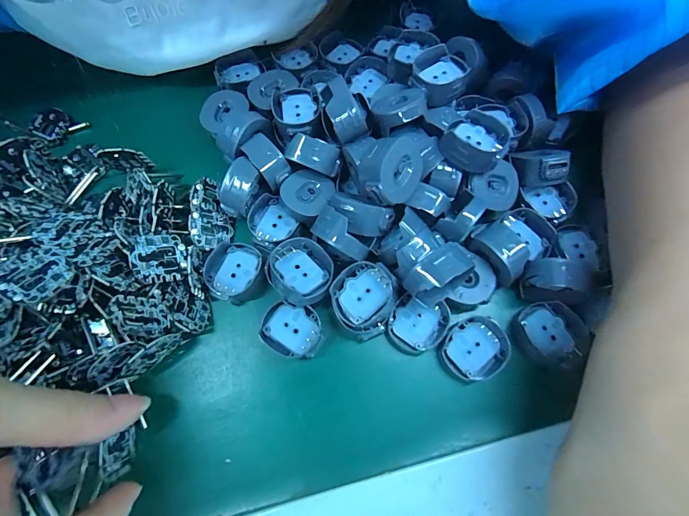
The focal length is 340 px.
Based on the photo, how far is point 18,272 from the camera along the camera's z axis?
13.1 centimetres

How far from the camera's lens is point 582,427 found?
11.2 centimetres

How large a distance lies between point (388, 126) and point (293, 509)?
0.17 m

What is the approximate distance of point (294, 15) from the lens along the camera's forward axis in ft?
0.63

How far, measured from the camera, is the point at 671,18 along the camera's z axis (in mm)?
116

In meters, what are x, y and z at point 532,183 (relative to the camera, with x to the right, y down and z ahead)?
(0.095, -0.037, 0.174)

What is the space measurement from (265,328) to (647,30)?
0.19m

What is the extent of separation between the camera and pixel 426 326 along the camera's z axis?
15.7 cm

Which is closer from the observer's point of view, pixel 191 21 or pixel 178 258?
pixel 178 258

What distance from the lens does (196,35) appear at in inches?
7.12

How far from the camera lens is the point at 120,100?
0.667 ft

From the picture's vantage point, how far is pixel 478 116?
16.1 centimetres

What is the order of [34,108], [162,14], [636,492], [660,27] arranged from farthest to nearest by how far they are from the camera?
[34,108], [162,14], [660,27], [636,492]

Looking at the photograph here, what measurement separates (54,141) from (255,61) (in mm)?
121

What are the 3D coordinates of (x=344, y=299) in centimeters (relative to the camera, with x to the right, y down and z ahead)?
(0.0, 1.9, 15.4)

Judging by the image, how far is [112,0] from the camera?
16.1 centimetres

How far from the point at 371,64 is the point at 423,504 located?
224 mm

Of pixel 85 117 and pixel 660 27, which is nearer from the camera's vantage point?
pixel 660 27

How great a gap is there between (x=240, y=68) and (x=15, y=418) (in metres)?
0.19

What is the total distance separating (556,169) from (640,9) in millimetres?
63

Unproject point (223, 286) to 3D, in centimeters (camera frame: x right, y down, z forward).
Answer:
(-5.8, 1.3, 16.3)

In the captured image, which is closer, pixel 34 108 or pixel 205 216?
pixel 205 216

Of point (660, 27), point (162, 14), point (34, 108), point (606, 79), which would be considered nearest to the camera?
point (660, 27)
